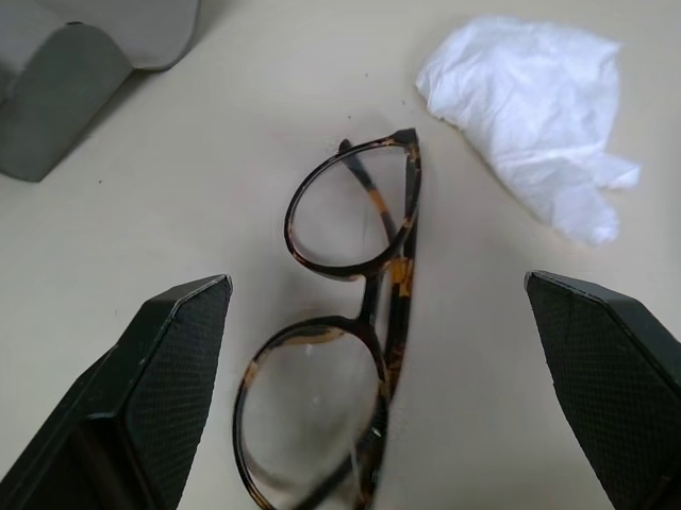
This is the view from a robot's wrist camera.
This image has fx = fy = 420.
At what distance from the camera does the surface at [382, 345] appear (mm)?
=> 128mm.
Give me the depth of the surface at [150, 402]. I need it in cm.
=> 6.1cm.
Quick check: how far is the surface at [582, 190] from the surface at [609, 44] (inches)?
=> 2.8in.
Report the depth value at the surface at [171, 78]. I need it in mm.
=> 177mm.
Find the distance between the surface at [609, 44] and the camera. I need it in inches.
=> 6.4in.
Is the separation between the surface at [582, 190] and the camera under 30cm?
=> Yes.
